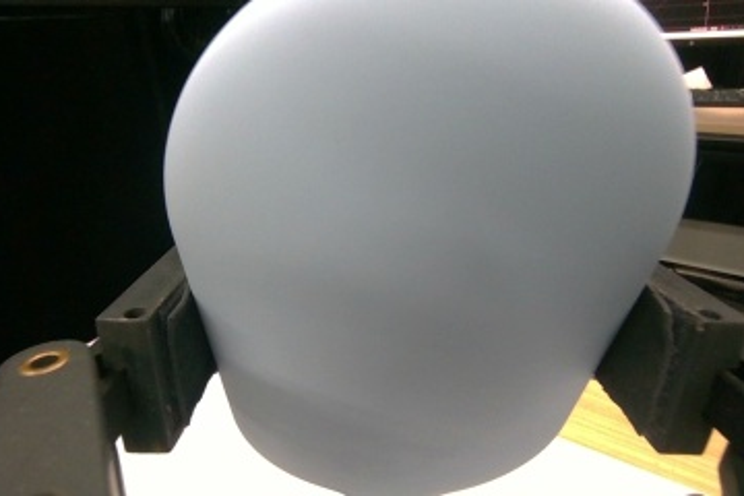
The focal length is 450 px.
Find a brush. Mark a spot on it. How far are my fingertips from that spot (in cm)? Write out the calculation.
Where the fingertips would meet: pixel (396, 273), depth: about 11.2 cm
Brush: pixel (430, 236), depth: about 6.1 cm
Ahead = object depth - fingertip depth = 6.1 - 11.2 = -5.1 cm
Right of the fingertips: about 0.1 cm
Down from the fingertips: about -0.8 cm
Straight-line distance = sqrt(ahead^2 + right^2 + down^2) = sqrt((-5.1)^2 + 0.1^2 + (-0.8)^2) = 5.2 cm
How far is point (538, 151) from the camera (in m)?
0.06
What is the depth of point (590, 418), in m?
0.34
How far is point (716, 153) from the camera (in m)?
0.80
